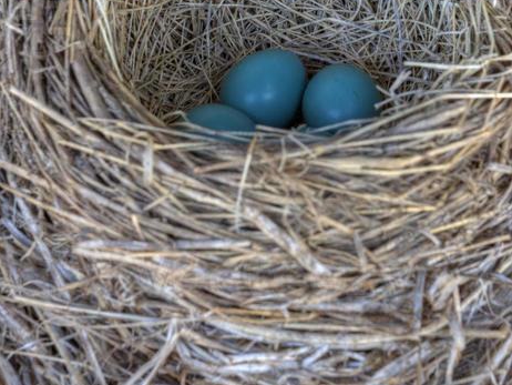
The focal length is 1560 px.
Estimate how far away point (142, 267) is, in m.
0.35
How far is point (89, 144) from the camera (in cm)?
36.6
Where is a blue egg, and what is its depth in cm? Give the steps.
Position in the image: (266, 87)
Edge pixels: (221, 93), (305, 81)
Span in the image = √((305 - 221)² + (93 - 81)²) = 85 px
Real span ≈ 2.3 cm
Distance from the camera = focal length · real span / span in the image = 1560 · 2.3 / 85 = 42.2 cm
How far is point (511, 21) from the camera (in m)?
0.40
